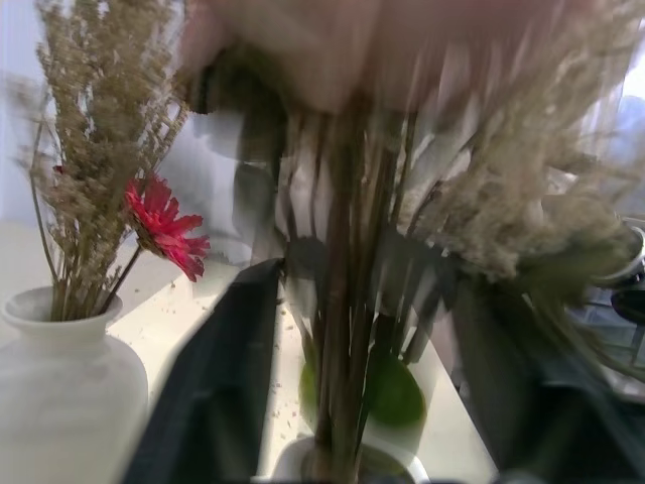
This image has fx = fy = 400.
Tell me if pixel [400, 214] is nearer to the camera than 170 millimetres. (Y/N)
Y
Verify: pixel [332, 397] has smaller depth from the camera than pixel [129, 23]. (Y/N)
Y
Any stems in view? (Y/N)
Y
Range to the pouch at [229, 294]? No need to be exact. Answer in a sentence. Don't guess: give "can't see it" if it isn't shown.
can't see it
